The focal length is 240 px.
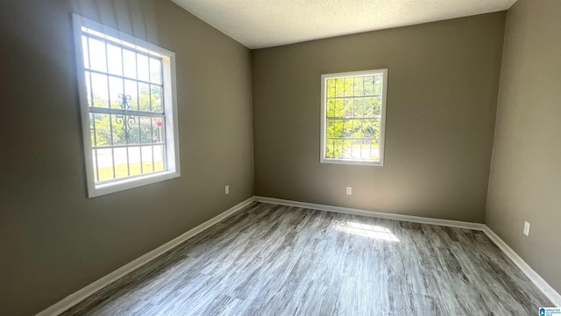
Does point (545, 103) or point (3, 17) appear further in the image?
point (545, 103)

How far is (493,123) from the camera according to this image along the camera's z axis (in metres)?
2.97

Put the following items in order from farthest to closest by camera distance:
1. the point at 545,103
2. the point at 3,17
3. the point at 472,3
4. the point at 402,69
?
the point at 402,69
the point at 472,3
the point at 545,103
the point at 3,17

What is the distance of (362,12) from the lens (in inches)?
111

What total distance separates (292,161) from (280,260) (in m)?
1.94

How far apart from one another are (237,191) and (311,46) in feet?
8.66

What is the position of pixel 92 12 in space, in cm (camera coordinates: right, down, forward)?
(-150, -116, 189)

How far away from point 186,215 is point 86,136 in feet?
4.67

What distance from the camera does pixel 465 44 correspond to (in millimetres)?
2979

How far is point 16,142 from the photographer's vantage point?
1519mm

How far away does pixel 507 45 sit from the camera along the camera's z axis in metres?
2.74

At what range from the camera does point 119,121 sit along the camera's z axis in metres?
2.22

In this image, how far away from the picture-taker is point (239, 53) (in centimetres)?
385

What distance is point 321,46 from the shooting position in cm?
369

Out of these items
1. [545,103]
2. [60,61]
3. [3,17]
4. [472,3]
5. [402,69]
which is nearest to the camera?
[3,17]

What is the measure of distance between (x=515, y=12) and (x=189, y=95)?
12.4ft

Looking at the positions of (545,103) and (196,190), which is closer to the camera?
(545,103)

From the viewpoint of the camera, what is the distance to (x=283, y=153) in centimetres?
416

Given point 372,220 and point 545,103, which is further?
point 372,220

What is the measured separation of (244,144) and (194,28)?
1.87 m

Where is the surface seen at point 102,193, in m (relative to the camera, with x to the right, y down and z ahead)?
(-1.50, 0.30, 2.00)

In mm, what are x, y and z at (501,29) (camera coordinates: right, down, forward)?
(2639, -1531, 2820)

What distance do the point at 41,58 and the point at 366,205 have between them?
3.89 m
